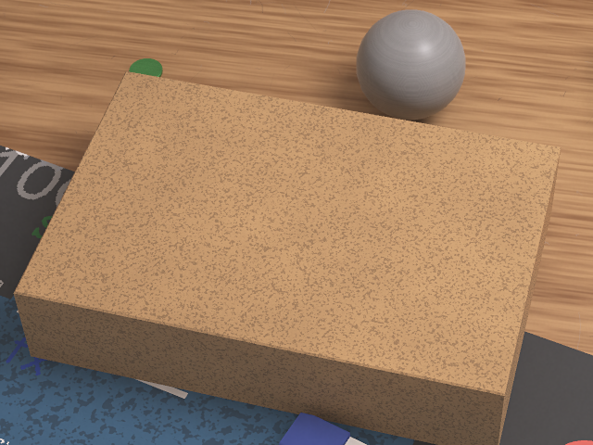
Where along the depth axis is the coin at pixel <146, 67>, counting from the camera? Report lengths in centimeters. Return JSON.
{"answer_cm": 82.9}
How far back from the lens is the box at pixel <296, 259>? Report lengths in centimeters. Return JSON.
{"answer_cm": 67.5}
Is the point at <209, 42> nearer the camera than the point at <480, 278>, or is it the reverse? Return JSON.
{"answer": "point at <480, 278>"}
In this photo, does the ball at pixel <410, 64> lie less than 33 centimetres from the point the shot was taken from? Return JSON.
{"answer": false}
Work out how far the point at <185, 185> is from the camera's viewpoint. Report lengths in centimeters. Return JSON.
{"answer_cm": 70.6}
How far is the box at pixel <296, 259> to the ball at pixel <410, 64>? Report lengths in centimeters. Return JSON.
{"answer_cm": 13.8}
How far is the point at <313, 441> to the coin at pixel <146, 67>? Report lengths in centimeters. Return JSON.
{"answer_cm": 26.5}
